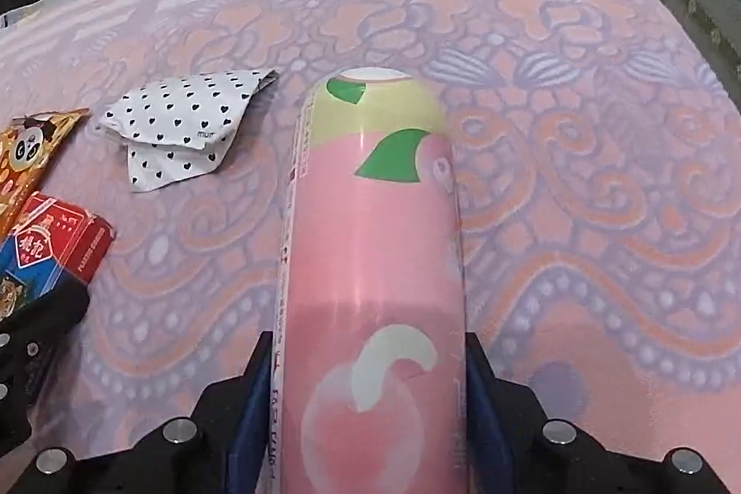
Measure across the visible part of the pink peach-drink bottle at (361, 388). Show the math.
Real span: about 4.3 cm
Edge pixels: (270, 389), (465, 388)
Span in the image = sqrt((465 - 270)^2 + (389 - 388)^2) = 195 px
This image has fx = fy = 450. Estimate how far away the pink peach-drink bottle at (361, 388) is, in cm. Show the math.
Depth = focal length * real span / span in the image = 450 * 4.3 / 195 = 9.9 cm
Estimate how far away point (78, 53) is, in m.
0.287
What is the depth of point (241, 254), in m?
0.159
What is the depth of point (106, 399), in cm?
13.6
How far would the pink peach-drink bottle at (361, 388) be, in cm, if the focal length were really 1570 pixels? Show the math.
Depth = focal length * real span / span in the image = 1570 * 4.3 / 195 = 34.6 cm
